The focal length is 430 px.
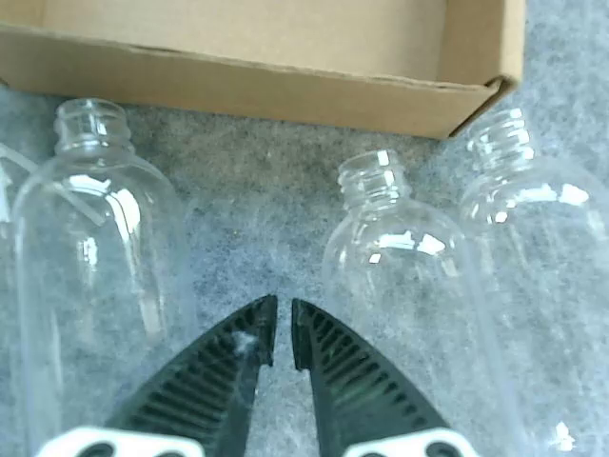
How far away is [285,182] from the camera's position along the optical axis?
14.4 centimetres

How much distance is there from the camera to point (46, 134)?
140 millimetres

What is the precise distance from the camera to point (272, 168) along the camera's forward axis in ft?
0.47

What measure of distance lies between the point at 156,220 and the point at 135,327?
0.112ft

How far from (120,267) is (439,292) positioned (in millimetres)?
102

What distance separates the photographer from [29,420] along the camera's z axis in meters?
0.13

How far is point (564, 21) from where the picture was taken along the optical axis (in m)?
0.16

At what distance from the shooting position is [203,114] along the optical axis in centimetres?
14.6

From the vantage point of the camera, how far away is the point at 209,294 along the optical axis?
13.6cm

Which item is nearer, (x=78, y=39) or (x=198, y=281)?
(x=78, y=39)

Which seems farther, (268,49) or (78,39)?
(268,49)

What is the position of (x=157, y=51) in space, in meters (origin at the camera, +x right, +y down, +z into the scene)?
(-0.039, -0.044, 0.107)

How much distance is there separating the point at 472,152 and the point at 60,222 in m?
0.14

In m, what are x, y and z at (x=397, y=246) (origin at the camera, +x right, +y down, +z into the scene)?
(0.027, 0.006, 0.142)

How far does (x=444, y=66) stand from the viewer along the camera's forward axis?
0.15m

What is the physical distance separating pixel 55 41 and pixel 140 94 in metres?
0.03

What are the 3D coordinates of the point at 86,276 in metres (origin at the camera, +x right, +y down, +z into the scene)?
(-0.072, 0.015, 0.134)

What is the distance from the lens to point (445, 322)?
13.9 cm

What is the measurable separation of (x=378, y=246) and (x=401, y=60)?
67mm

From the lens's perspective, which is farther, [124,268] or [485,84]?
[124,268]

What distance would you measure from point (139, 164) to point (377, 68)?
8.8 cm
